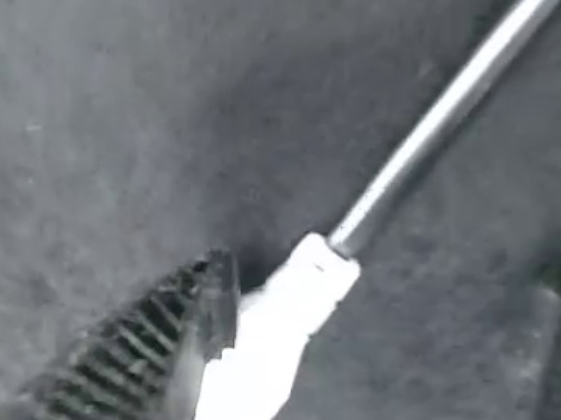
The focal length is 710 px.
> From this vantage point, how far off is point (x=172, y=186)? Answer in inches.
Point (x=172, y=186) lies at roughly 4.7 in from the camera.
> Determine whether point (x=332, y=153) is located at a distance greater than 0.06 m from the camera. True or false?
true
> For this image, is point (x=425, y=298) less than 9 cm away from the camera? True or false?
false
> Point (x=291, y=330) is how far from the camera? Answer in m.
The range from the camera to point (x=291, y=330) is 0.124 m.
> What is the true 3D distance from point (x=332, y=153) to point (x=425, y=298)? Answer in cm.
The direct distance between point (x=332, y=153) and point (x=425, y=298) works out to 3.1 cm.
